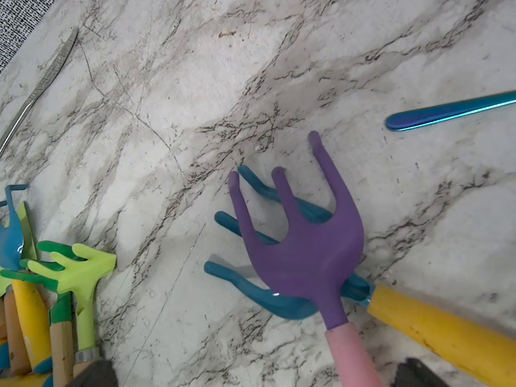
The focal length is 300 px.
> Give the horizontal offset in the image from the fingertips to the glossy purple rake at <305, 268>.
Just about 0.029 m to the right.
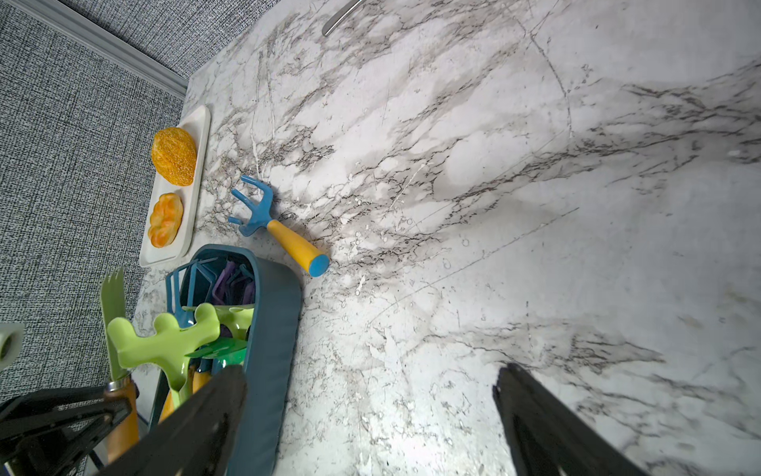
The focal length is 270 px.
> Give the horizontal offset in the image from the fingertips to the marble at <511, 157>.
Just about 0.110 m to the right.
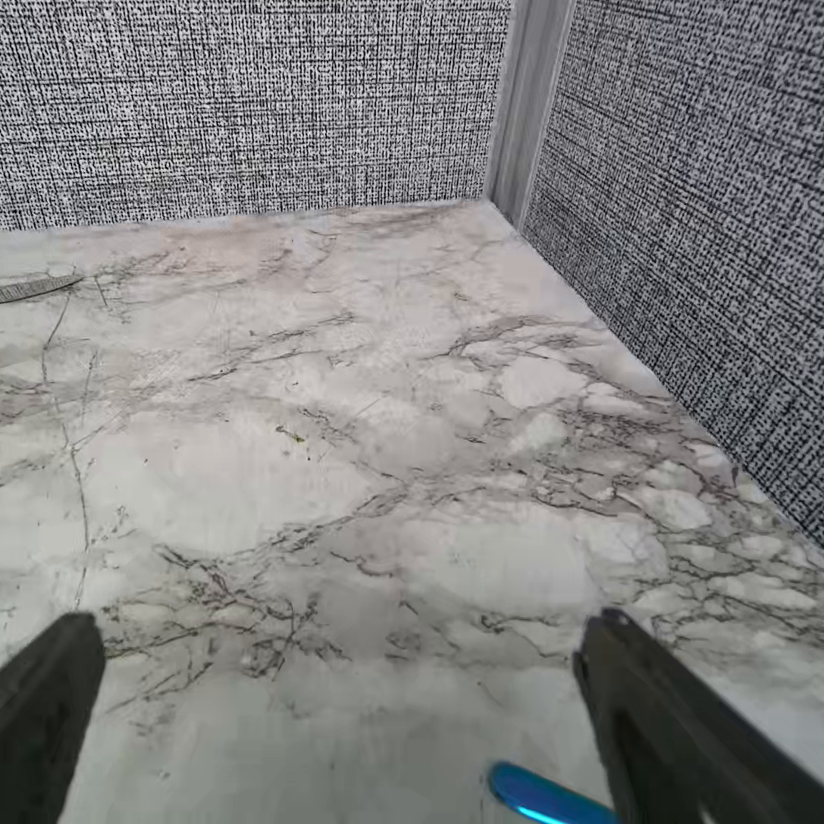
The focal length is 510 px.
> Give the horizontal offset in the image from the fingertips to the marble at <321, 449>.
Just about 0.012 m to the left.
